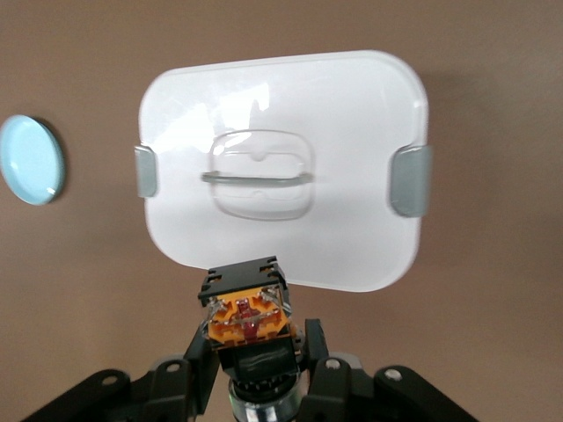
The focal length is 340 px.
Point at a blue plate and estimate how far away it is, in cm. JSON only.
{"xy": [32, 163], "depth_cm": 73.1}
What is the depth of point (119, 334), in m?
0.74
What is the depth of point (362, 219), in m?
0.34
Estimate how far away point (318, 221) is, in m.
0.36
